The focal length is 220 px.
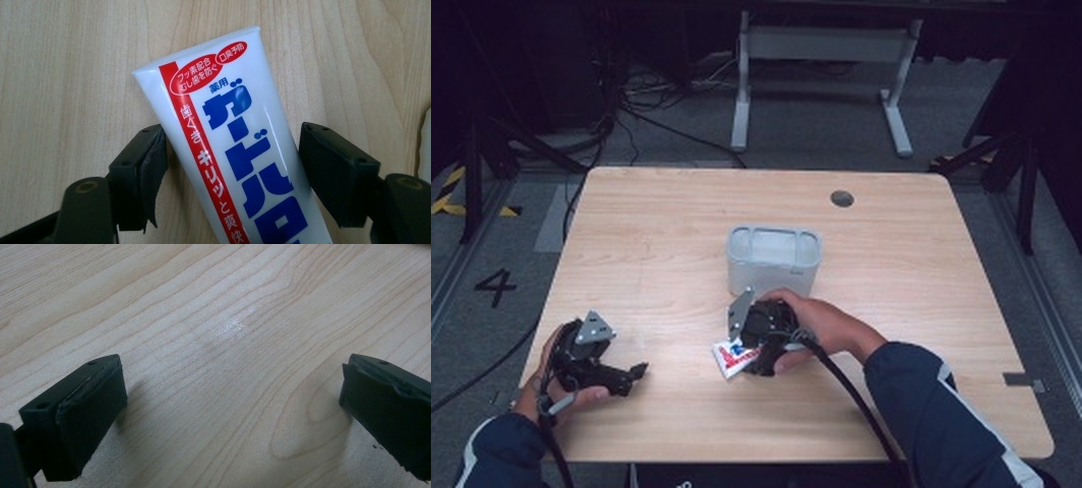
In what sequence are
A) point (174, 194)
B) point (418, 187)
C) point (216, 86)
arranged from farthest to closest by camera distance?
1. point (174, 194)
2. point (216, 86)
3. point (418, 187)

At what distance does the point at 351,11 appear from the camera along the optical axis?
122 millimetres

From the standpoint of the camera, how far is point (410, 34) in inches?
4.93

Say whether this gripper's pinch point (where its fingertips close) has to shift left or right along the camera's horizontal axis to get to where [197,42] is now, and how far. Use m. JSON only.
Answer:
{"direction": "left", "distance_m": 0.018}

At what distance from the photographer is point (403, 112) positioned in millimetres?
122

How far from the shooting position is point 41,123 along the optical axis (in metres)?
0.101

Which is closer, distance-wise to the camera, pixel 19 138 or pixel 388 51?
pixel 19 138

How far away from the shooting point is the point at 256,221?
8.7 cm

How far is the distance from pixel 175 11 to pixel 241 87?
0.058 meters

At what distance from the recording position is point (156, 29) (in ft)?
0.359

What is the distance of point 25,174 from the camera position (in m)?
0.099

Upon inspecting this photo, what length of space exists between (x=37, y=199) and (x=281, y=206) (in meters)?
0.107

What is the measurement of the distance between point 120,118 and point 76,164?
2.9cm

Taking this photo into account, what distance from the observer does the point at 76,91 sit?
103mm

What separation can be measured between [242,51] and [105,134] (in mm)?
73

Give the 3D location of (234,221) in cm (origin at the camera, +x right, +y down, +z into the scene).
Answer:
(0.8, 3.9, 8.7)

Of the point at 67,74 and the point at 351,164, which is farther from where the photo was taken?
the point at 67,74

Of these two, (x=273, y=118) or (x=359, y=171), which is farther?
(x=273, y=118)

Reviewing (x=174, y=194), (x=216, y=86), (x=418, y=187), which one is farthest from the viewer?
(x=174, y=194)

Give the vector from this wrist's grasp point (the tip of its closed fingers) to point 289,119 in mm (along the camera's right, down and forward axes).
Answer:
(30, -8, 2)

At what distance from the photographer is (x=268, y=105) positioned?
0.291ft

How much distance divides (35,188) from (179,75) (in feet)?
0.275

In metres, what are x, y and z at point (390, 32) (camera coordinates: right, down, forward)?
(0.099, -0.051, 0.124)

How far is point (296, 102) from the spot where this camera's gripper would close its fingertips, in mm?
38

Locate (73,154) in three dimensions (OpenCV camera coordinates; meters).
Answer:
(-0.066, 0.015, 0.102)

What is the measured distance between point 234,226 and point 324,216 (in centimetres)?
4.2

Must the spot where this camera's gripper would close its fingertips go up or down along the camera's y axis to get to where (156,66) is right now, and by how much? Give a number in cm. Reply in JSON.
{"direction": "up", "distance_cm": 2.8}
